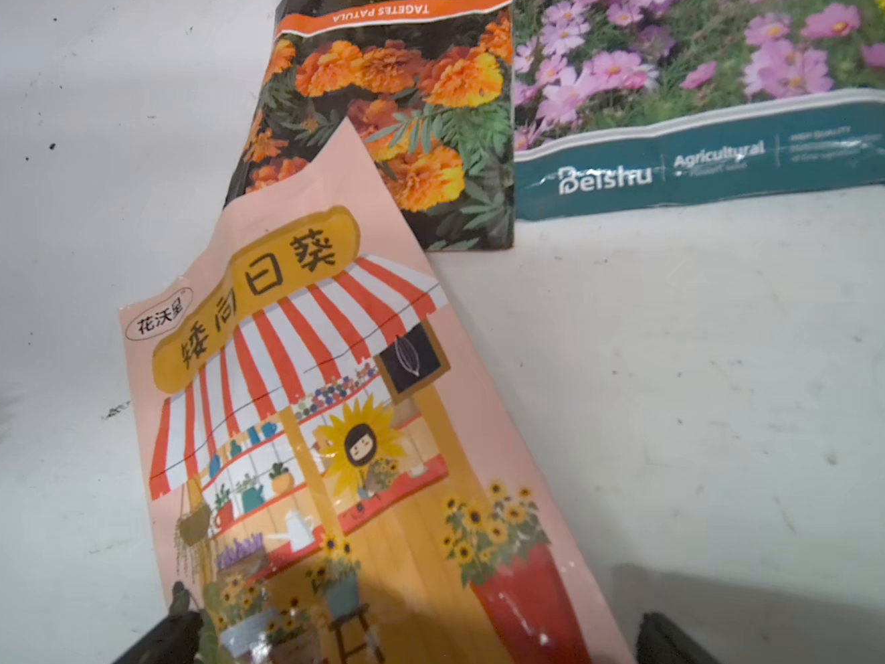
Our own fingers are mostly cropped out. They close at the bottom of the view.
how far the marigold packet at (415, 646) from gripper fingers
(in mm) 4 mm.
